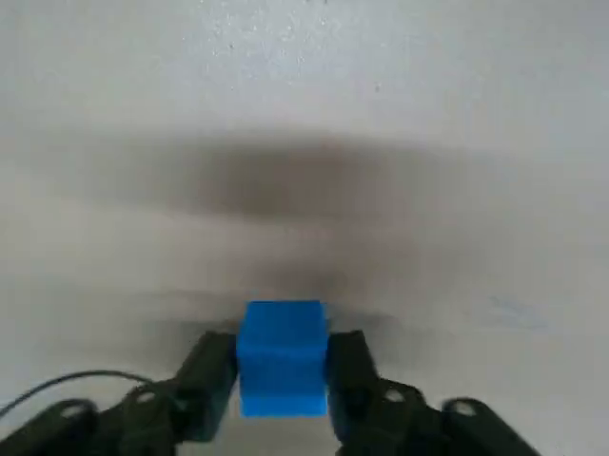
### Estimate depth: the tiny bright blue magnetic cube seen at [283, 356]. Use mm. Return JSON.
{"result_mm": 130}

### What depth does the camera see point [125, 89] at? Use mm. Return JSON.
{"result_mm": 140}

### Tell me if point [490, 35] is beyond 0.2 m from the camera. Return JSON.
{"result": false}

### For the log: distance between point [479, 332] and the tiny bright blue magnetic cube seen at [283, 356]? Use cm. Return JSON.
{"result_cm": 10.4}

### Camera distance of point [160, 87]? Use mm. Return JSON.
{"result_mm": 140}

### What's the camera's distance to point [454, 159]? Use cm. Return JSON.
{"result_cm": 15.1}

